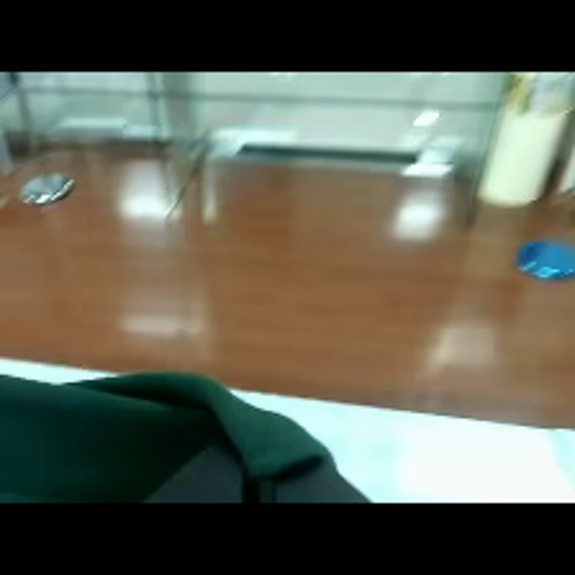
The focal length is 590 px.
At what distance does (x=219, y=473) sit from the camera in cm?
14.6

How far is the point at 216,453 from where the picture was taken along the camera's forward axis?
162mm

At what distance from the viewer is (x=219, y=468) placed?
0.15 meters
